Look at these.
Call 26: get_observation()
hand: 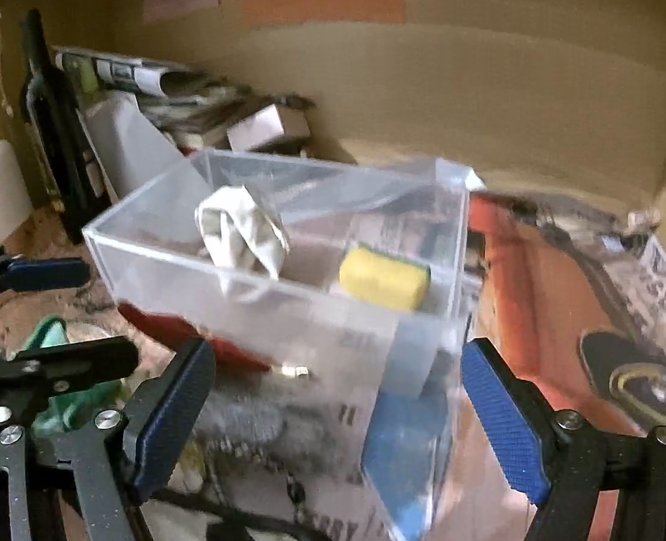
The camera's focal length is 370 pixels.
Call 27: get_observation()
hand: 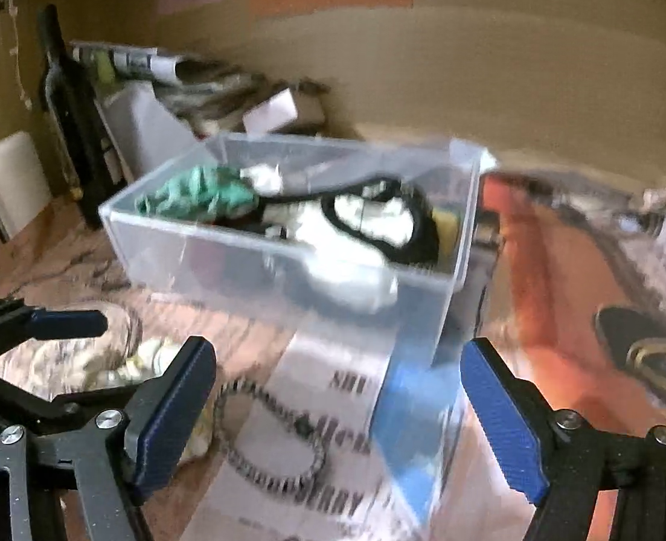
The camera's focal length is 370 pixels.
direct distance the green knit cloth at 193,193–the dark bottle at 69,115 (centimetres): 24.7
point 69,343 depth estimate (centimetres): 23.4
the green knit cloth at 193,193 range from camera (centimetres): 23.8
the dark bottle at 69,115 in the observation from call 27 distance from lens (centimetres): 31.5
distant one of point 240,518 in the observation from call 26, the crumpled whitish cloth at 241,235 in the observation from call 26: crumpled whitish cloth at 241,235 in the observation from call 26
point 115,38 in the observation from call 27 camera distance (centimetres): 44.3
